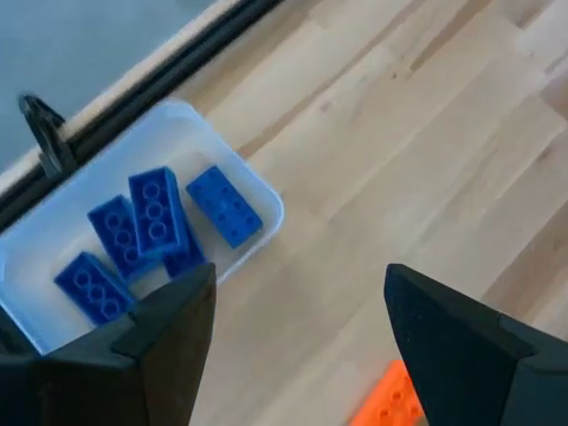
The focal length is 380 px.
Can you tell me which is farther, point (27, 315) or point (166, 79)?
point (166, 79)

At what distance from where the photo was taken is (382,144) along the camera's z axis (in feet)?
1.16

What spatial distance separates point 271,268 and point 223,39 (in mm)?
216

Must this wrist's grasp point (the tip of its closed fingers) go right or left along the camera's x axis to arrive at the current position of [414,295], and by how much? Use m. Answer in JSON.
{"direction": "right", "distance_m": 0.024}

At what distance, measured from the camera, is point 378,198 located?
34.2 centimetres

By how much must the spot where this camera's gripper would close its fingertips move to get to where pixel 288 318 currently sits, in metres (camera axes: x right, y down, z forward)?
(-0.004, 0.068, 0.208)

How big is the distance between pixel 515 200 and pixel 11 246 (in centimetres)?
42.5

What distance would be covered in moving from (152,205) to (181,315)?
0.23 metres

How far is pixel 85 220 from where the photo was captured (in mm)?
320

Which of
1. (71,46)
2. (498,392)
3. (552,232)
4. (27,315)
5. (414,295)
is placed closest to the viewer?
(498,392)

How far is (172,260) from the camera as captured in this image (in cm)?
29.6

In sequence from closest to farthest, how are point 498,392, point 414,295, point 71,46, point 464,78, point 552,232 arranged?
point 498,392 → point 414,295 → point 552,232 → point 464,78 → point 71,46

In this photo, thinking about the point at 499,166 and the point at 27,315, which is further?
the point at 499,166

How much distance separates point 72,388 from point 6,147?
1504 millimetres

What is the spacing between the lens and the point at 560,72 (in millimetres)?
375

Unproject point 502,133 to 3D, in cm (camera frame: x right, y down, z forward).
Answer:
(20.2, -7.4, 36.0)

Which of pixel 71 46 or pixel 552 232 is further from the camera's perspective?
pixel 71 46

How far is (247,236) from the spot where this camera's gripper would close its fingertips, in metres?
0.20

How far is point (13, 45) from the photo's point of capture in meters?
1.31

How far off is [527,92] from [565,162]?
0.07 metres

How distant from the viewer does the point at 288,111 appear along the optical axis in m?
0.35

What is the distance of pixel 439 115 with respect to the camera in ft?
1.18

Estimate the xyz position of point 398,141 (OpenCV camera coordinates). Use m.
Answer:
(0.104, -0.065, 0.354)

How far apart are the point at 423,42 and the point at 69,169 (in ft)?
1.13

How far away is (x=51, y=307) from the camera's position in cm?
30.7

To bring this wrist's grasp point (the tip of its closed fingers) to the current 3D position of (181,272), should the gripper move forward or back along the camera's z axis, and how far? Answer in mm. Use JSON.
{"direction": "forward", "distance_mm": 190}

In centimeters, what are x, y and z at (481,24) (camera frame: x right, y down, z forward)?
(19.5, -18.7, 38.3)
